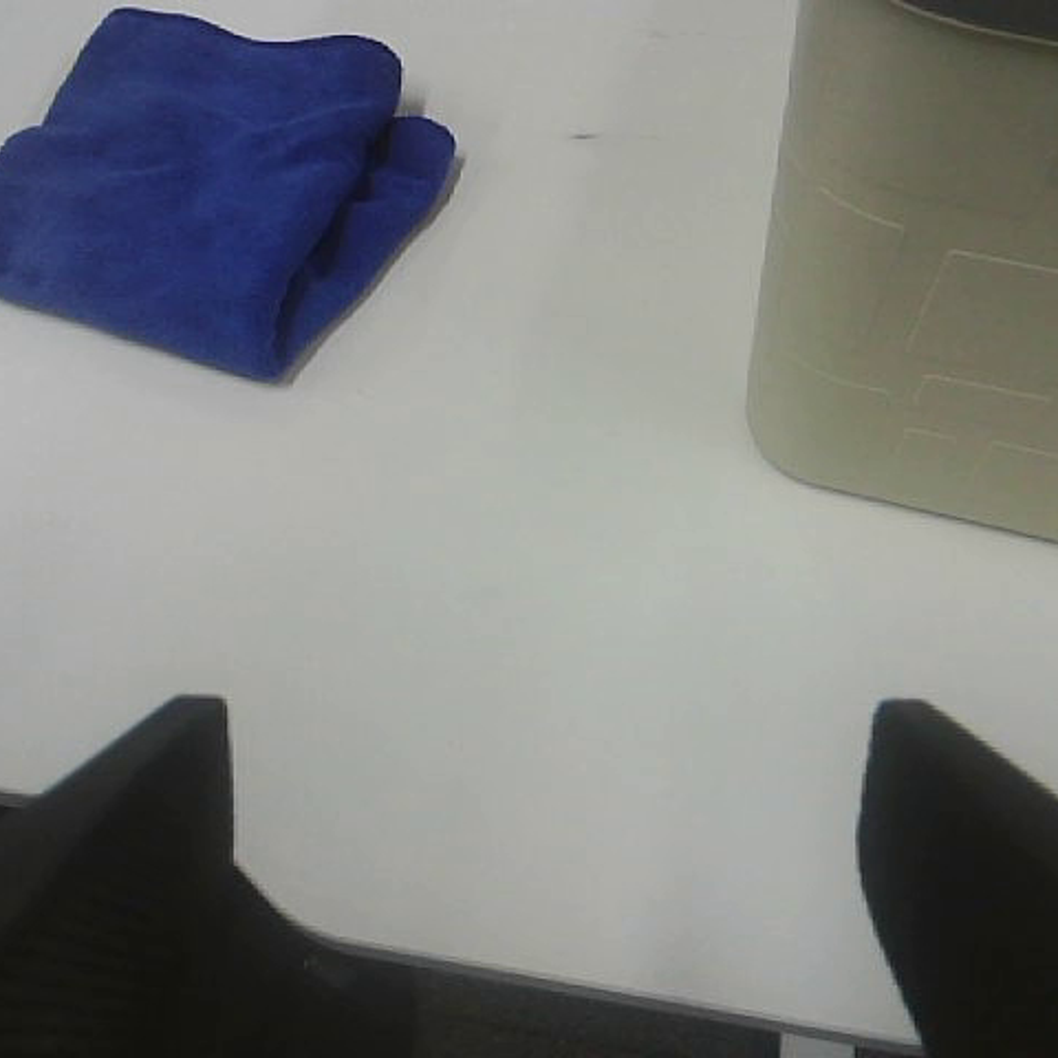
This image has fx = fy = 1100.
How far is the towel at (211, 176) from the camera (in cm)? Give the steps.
Real span ≈ 15.8 cm
Edges: (42, 122), (403, 239)
Span in pixels = √((403 - 42)² + (239 - 122)²) = 379 px
Depth = focal length × real span / span in pixels = 1100 × 15.8 / 379 = 45.9 cm
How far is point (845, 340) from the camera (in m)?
0.311
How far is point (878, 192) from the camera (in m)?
0.264
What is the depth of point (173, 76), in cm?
48.0
